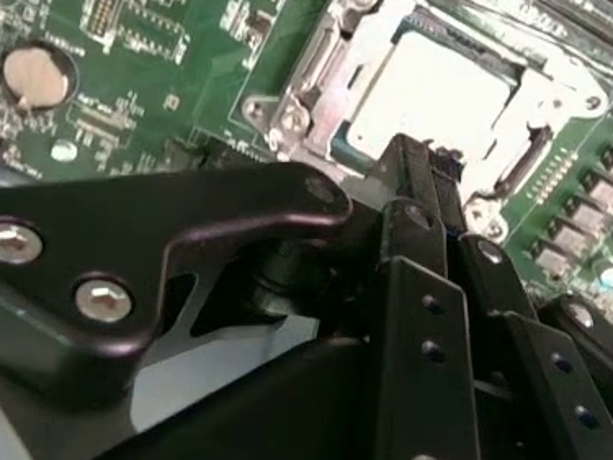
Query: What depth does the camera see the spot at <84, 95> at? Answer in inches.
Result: Approx. 8.6 inches
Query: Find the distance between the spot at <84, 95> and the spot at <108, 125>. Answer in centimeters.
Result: Approx. 1.2 centimeters
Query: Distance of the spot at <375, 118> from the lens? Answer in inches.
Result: Approx. 8.0 inches
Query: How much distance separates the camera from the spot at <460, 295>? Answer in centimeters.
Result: Approx. 9.9 centimeters
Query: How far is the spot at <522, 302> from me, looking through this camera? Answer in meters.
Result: Approx. 0.113 meters
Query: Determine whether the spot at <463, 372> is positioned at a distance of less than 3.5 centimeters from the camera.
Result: No
